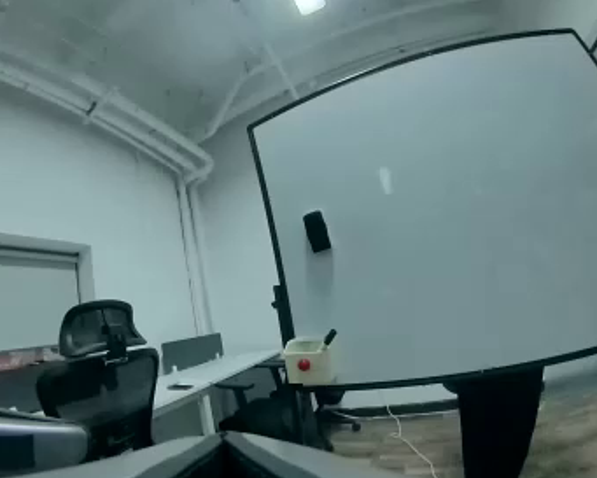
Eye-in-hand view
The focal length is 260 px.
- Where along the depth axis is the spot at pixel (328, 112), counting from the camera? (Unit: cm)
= 83.9
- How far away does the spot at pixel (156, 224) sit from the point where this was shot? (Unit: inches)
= 88.8
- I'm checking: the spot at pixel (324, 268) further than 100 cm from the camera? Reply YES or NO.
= NO
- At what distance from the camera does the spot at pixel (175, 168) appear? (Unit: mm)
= 2669
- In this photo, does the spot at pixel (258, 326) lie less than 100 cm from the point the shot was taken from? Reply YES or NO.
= NO
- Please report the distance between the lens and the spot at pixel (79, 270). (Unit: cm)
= 146.0
